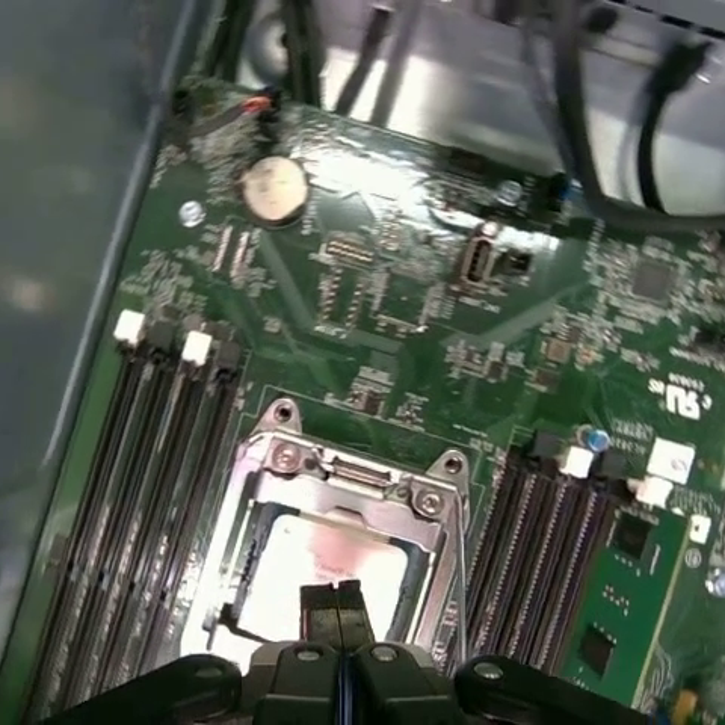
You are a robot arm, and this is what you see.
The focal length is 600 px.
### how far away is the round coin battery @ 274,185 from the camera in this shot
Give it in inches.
Approx. 7.2 in

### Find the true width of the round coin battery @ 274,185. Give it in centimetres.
Approx. 2.1 cm

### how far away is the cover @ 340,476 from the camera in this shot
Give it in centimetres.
Approx. 18.4 cm

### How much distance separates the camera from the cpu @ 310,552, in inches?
Approx. 7.1 in

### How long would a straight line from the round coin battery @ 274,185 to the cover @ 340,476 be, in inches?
Approx. 3.6 in

